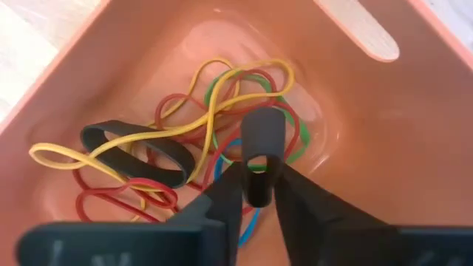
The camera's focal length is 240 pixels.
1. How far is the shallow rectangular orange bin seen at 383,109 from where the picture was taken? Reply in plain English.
Looks like 9.9 cm.
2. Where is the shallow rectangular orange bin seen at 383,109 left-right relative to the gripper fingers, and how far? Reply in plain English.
Approximately 5.0 cm to the right.
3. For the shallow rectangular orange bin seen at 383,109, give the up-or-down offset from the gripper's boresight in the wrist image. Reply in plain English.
That's 2.9 cm up, gripper frame.
